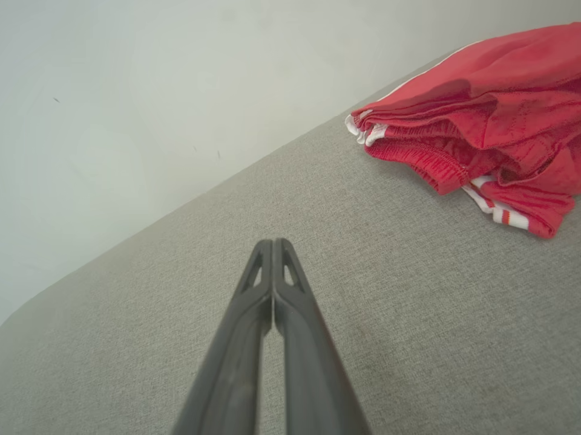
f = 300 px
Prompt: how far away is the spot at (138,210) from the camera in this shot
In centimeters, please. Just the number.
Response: 66.5

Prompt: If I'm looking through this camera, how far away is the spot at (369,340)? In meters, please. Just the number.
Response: 0.170

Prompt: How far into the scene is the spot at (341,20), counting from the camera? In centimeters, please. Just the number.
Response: 52.6

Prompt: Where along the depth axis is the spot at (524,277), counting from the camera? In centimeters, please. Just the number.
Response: 15.6

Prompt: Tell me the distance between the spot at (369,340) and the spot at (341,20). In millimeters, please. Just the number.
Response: 544

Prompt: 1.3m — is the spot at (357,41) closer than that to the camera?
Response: yes

